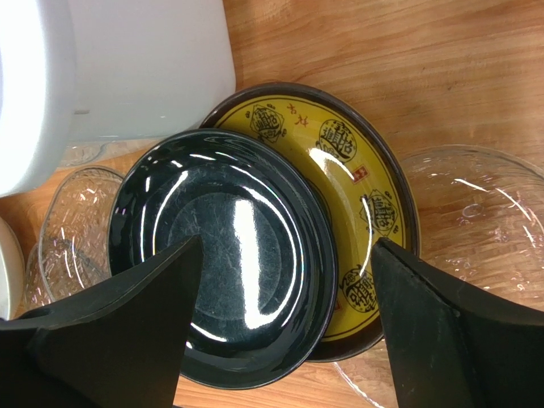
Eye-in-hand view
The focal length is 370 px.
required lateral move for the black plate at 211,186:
left
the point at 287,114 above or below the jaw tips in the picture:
above
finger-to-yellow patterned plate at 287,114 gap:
0.070 metres
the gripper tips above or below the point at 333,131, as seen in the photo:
below
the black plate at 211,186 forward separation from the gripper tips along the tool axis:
0.049 metres
